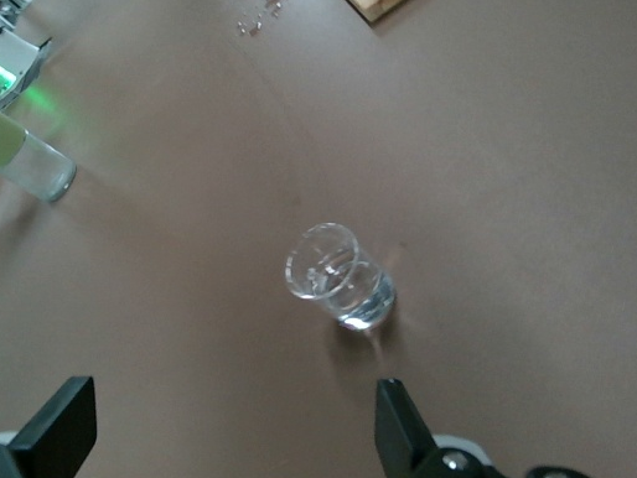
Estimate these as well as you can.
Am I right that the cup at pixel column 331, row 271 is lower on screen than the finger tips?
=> No.
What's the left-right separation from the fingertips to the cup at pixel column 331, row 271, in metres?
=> Just about 0.05 metres right.
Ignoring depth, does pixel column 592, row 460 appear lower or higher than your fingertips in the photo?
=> In the photo, pixel column 592, row 460 appears lower than the fingertips.
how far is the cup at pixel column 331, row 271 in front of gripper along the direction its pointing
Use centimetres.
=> 16 centimetres or so.
